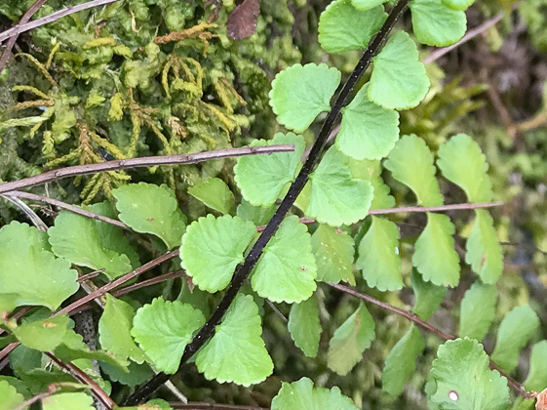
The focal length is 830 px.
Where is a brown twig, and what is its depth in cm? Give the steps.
Location: (428, 327)
Edge pixels: (327, 282), (531, 395)
Apparent size = √((531 − 327)² + (395 − 282)²) = 233 px
Real size ≈ 2.2 cm
Distance from the camera = focal length × real size / apparent size = 830 × 2.2 / 233 = 7.8 cm
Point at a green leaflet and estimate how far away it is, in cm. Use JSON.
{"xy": [237, 347], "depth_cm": 6.4}
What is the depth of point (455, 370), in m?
0.068
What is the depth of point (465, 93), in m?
0.103
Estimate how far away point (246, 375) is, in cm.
6.3
